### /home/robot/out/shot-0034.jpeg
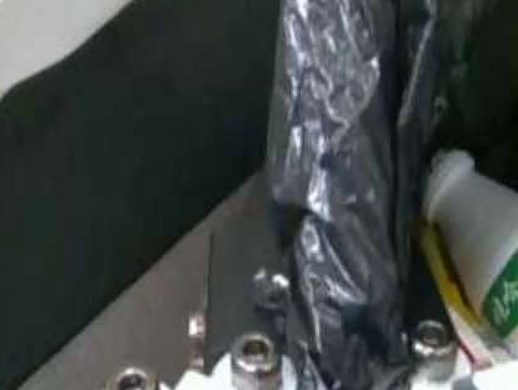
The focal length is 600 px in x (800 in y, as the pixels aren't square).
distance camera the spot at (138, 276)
approximately 28.6 cm
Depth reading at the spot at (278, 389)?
approximately 9.7 cm
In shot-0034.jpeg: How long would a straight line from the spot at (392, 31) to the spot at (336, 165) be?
approximately 2.2 cm
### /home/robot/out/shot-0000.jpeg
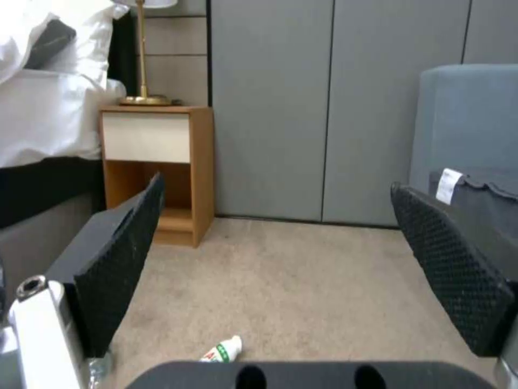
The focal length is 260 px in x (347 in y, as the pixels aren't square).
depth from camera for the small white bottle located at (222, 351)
approximately 56.5 cm
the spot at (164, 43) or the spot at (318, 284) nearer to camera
the spot at (318, 284)
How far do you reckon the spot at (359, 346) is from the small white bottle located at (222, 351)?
approximately 33.0 cm
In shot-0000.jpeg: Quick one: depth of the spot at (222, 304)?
approximately 75.5 cm
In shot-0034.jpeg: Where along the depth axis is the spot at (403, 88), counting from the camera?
approximately 11.1 cm
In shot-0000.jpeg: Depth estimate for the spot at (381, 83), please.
approximately 116.4 cm
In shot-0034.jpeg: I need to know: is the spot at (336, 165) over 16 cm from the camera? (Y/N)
N
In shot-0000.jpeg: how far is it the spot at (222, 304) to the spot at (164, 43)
approximately 96.9 cm
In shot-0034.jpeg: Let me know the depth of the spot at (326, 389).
approximately 9.7 cm
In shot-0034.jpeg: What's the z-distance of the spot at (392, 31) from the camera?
approximately 11.0 cm
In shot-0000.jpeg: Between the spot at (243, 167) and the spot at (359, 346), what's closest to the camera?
the spot at (359, 346)
